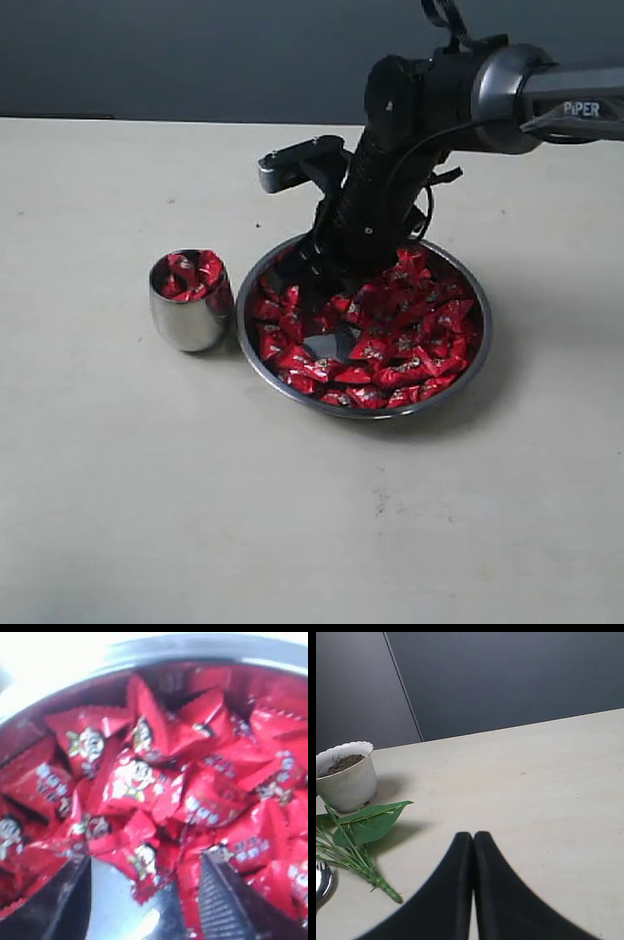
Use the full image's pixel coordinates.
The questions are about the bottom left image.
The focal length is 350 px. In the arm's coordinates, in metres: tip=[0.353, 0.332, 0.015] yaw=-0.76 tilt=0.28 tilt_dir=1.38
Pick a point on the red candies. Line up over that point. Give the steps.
Red candies: at (134, 773)
Where the gripper would land: (147, 873)
Error right in the image ≈ -0.006 m
Error up in the image ≈ 0.036 m
Image right, in the arm's axes = (cos(yaw), sin(yaw)) = (cos(-0.76), sin(-0.76)) = (0.725, -0.689)
Image up, in the arm's axes = (-sin(yaw), cos(yaw)) = (0.689, 0.725)
Move = error right · image right + error up · image up = -0.006 · (0.725, -0.689) + 0.036 · (0.689, 0.725) = (0.020, 0.030) m
Goal = tip + move = (0.353, 0.332) + (0.020, 0.030) = (0.373, 0.362) m
Length of the move = √(0.020² + 0.030²) = 0.036 m
Lined up before the move (within 0.02 m)? 0.036 ≥ 0.02, so no
